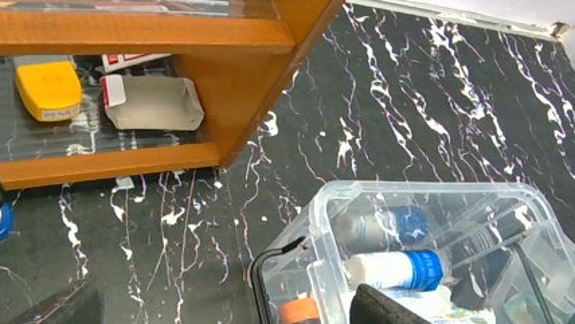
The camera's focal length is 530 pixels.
**Question:** From the wrist camera's view, if the gripper slides left, is it moving away from or toward the medicine kit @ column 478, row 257?
(A) toward
(B) away from
**Answer:** (B) away from

**Question:** If the goal is to get the medicine kit farther from the photo's vertical midline, should I tap its right or left side?
(A) right
(B) left
**Answer:** (B) left

